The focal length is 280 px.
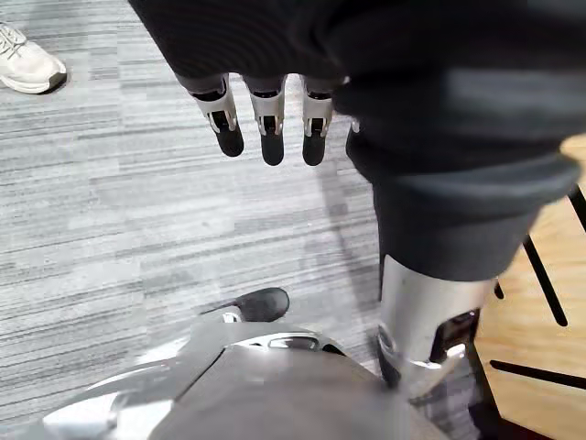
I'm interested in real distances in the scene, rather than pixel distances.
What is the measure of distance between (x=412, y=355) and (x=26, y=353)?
2.351ft

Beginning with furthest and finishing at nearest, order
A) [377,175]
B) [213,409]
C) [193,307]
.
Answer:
[193,307]
[213,409]
[377,175]

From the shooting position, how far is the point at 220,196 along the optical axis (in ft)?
2.137

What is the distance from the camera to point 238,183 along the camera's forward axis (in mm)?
669

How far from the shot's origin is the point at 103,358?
529 mm

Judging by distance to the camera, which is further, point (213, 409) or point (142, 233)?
point (142, 233)

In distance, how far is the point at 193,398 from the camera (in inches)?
6.90

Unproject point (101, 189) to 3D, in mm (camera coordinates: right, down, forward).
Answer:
(-435, -86, 605)

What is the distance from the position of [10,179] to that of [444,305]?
82.8 cm

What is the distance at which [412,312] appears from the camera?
7.4cm

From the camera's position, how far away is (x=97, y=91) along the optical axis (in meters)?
0.663

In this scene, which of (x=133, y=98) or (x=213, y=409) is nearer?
(x=213, y=409)

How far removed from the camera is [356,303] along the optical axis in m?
0.641

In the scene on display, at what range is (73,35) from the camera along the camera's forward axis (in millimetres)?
691

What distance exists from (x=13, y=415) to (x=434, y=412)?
32.89 inches

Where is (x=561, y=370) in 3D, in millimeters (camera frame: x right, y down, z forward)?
(409, 222, 429)

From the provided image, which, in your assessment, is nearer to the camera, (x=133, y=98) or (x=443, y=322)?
(x=443, y=322)

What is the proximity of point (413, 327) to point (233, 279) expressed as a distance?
1.845 feet

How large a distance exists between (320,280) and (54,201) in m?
0.591

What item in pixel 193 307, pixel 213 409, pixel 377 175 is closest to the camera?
pixel 377 175

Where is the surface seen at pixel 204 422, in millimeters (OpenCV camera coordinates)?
(-48, 97, 140)

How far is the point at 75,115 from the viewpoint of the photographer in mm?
638

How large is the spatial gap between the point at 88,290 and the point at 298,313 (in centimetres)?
42.7
